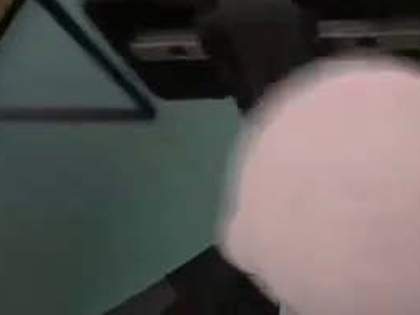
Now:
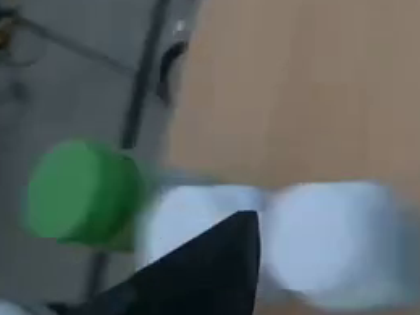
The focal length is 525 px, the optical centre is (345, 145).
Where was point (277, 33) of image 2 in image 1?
out of view
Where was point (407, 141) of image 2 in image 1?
out of view
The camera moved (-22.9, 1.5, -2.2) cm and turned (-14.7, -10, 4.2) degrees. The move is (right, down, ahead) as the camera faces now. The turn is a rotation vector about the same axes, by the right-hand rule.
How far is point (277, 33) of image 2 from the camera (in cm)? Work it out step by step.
Match in image 1: out of view, so can't triangulate
Estimated depth ≈ 32.1 cm
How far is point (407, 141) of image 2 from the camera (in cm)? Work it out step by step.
Match in image 1: out of view, so can't triangulate
Estimated depth ≈ 26.6 cm
